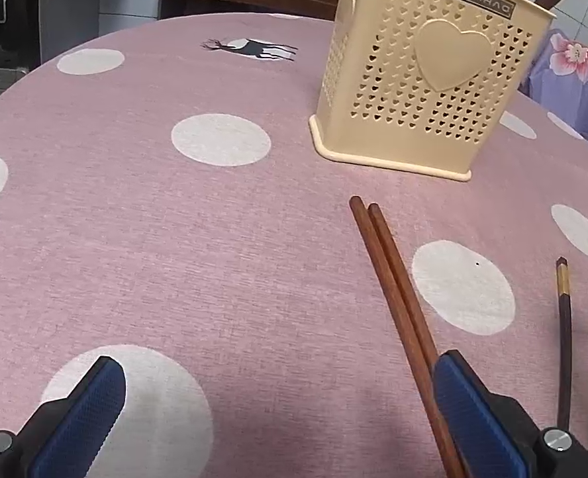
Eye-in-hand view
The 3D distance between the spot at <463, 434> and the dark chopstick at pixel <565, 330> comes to 17.8 cm.
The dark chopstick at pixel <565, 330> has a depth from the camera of 21.2 cm.
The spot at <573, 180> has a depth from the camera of 38.3 cm.
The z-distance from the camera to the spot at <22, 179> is 21.3 cm.
